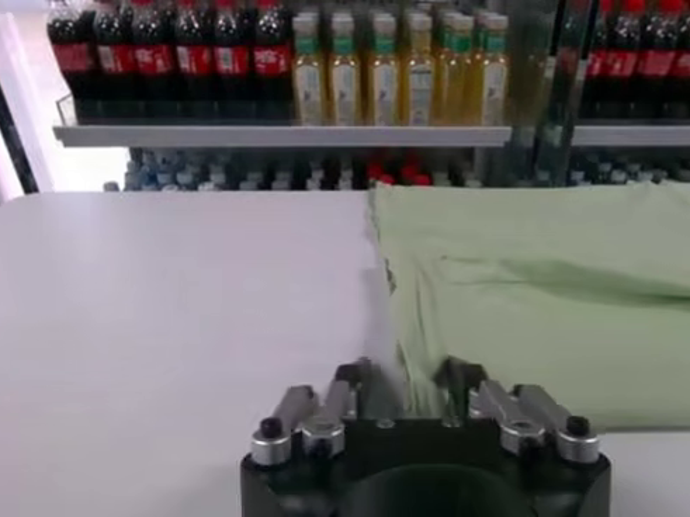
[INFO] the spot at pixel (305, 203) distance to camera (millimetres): 424
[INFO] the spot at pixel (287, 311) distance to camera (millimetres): 291
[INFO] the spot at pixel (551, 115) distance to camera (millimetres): 808
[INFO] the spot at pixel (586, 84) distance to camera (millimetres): 897
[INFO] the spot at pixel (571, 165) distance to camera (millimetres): 1149
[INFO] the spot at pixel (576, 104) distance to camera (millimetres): 787
